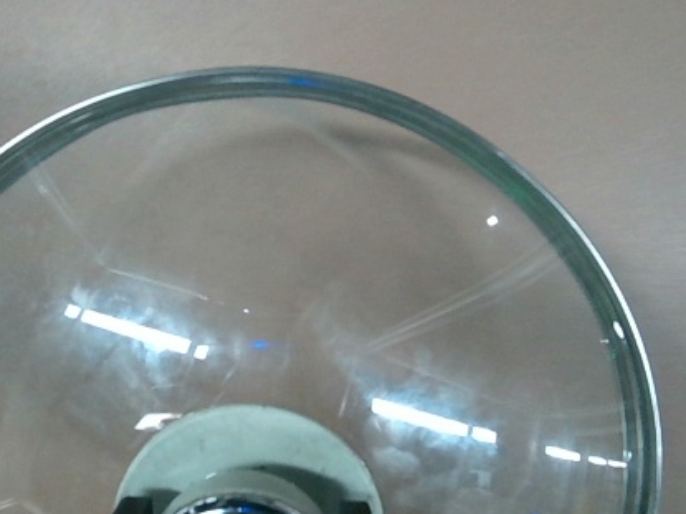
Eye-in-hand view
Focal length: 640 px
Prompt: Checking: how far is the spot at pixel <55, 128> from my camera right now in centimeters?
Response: Around 18.6 centimetres

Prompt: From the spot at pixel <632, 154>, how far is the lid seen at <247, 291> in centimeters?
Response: Around 15.0 centimetres

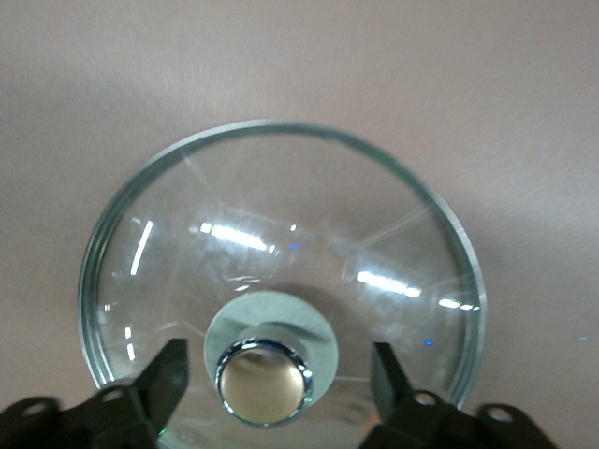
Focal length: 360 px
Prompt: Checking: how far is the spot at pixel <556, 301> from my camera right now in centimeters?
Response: Around 21.0 centimetres

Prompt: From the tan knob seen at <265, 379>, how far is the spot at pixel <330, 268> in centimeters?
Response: Around 7.8 centimetres

